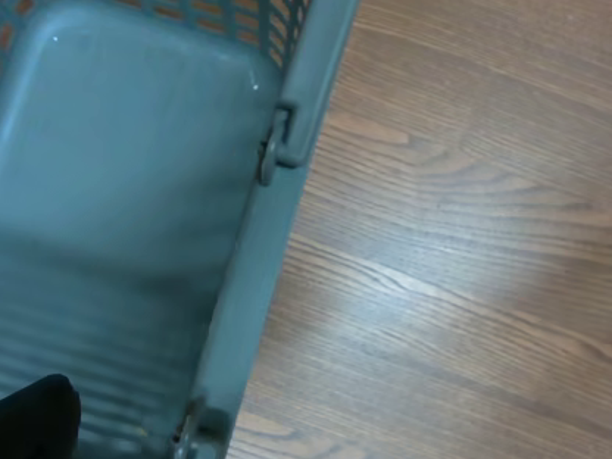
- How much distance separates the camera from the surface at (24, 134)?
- It's roughly 0.415 metres from the lens.
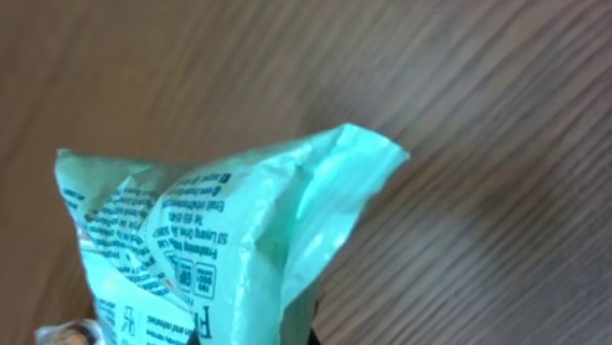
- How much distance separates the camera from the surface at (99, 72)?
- It's roughly 0.317 metres from the lens.
